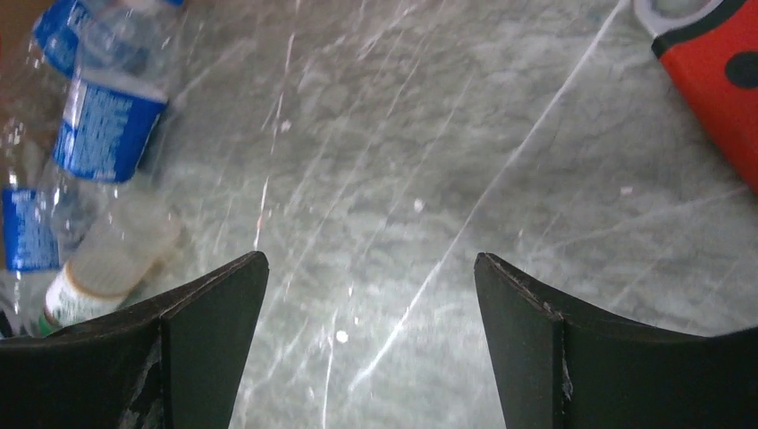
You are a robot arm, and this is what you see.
forward reach from fingertips to the bottle at x=132, y=234	9 cm
L/R offset from the jaws to the bottle at x=132, y=234	left by 18 cm
